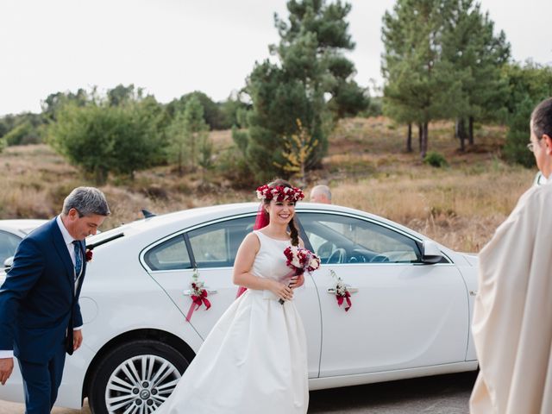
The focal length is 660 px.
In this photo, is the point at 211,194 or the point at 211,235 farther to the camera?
the point at 211,194

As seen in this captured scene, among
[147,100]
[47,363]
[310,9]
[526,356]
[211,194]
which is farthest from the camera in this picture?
[310,9]

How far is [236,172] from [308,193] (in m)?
19.7

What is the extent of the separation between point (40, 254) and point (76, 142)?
126 feet

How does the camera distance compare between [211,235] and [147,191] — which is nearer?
[211,235]

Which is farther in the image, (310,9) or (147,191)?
(310,9)

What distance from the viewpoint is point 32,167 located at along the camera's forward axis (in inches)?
1715

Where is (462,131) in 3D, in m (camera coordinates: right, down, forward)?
(14.93, -6.03, 52.75)

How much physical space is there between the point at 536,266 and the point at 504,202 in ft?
63.3

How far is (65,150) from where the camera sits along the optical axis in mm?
40406

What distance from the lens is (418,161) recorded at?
50188 millimetres

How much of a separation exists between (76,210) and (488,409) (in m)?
2.39

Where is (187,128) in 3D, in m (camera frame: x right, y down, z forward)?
(-6.44, -5.69, 48.06)

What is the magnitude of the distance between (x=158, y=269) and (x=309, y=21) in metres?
53.4

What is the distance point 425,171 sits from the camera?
42.7m

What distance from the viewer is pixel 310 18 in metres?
56.0

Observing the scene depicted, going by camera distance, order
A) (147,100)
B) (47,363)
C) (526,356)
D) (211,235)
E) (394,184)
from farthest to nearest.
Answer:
(147,100), (394,184), (211,235), (47,363), (526,356)

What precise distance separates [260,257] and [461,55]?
4817 cm

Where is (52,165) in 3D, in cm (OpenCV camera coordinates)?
(-1583, -296, 4666)

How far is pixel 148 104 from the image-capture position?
156 feet

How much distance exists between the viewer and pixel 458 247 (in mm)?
12805

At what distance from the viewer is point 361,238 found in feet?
18.0

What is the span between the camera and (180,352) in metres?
4.96
